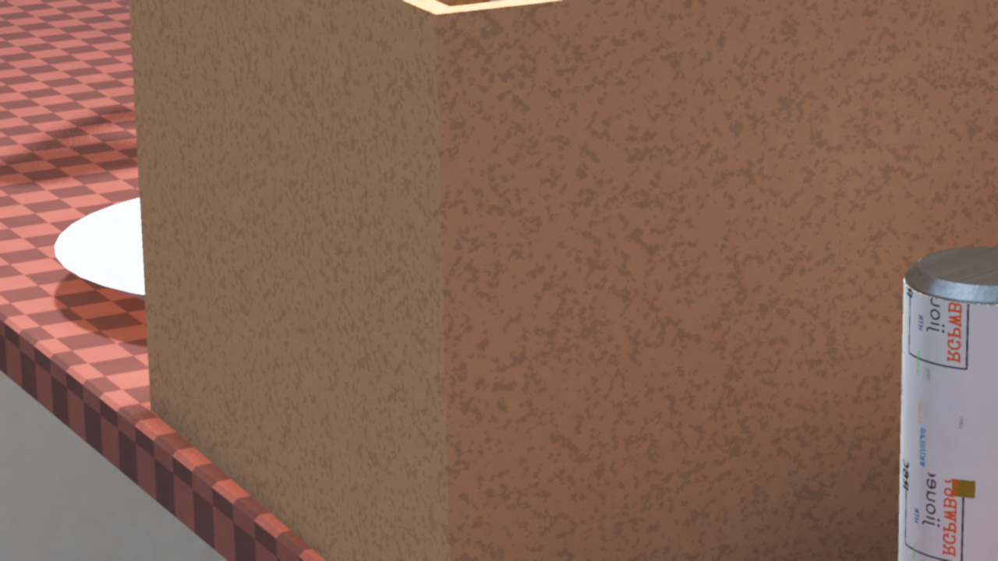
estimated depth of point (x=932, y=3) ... 1042 millimetres
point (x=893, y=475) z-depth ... 1085 millimetres
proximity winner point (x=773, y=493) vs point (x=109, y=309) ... Point (x=773, y=493)
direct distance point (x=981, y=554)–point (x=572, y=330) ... 150 millimetres
